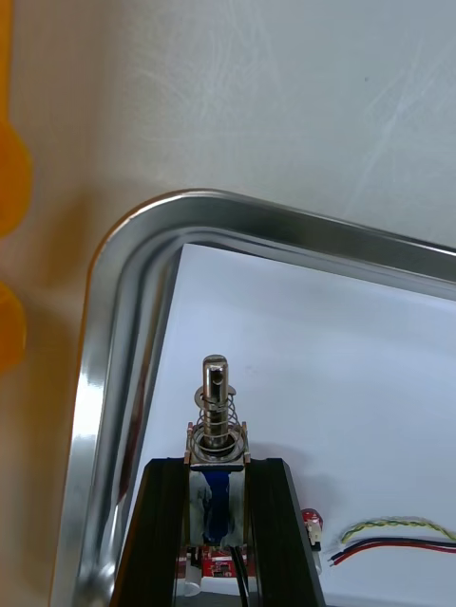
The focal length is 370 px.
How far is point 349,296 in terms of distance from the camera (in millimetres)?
160

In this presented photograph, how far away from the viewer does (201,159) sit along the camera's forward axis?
0.141 meters

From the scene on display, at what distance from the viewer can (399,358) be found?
172 millimetres

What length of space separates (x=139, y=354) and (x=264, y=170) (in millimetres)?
89

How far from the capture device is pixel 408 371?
6.87 inches

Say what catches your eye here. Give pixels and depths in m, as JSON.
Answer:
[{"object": "metal tray", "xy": [132, 248], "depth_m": 0.121}]

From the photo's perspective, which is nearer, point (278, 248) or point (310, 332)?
point (278, 248)

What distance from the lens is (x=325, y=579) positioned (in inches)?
8.87

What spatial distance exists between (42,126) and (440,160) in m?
0.151

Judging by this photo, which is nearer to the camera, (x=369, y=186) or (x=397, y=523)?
(x=369, y=186)

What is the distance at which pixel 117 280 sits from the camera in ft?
0.408

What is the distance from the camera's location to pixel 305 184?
146 millimetres

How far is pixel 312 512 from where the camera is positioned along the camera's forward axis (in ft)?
0.610

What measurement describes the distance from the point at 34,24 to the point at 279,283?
127mm

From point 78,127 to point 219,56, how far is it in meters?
0.056

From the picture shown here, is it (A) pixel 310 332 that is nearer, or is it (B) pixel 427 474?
(A) pixel 310 332

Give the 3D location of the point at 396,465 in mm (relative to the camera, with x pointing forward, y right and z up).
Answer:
(194, 93, -90)

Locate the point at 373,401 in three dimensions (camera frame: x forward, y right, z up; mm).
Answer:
(180, 75, -52)
